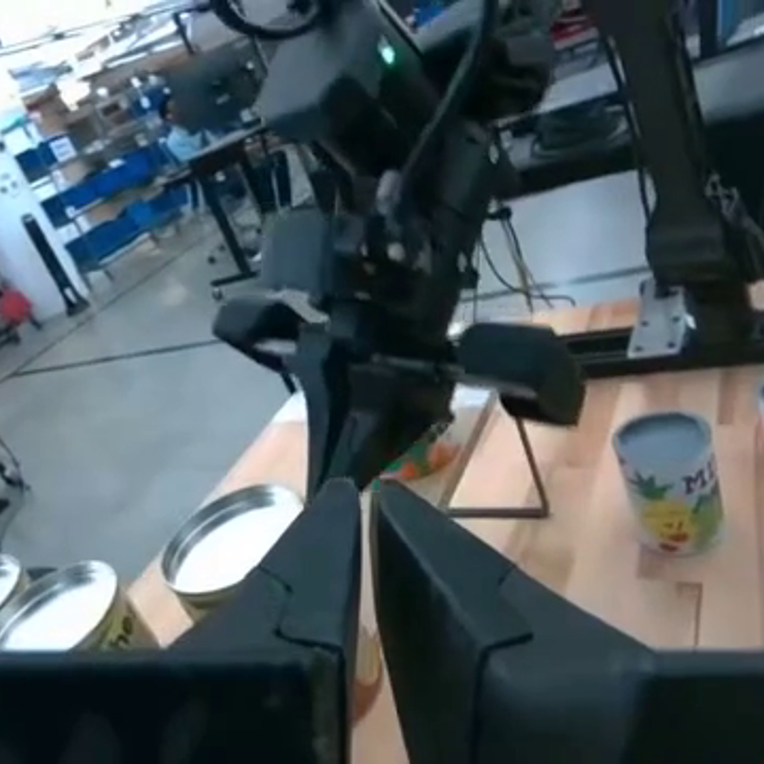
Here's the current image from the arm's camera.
What's the biggest dimension of the pineapple can near (665, 444)? Measure in mm. Just the number.

102

